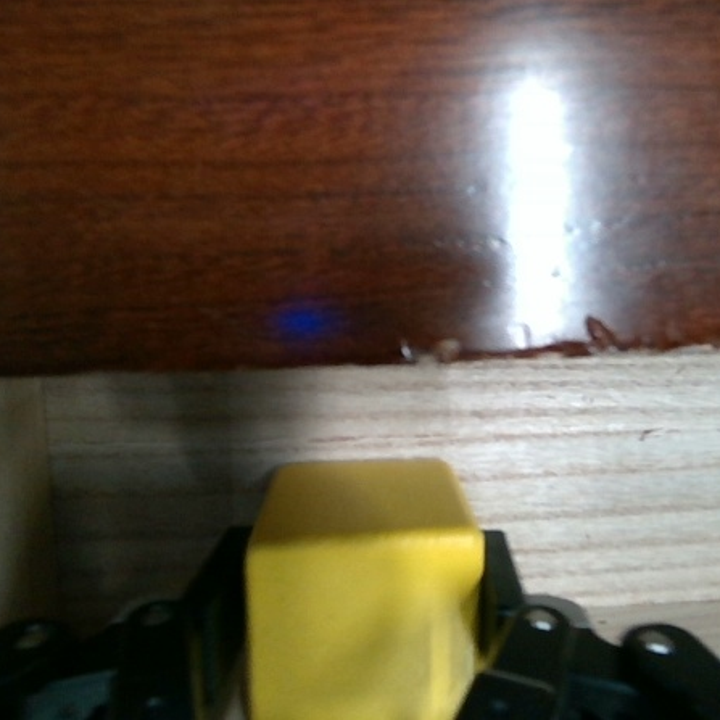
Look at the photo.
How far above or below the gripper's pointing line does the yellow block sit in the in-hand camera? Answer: In the gripper frame, the vertical correction needed to align with the yellow block is 2.0 cm up.
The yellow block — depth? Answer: The distance between the lens and the yellow block is 12.7 cm.
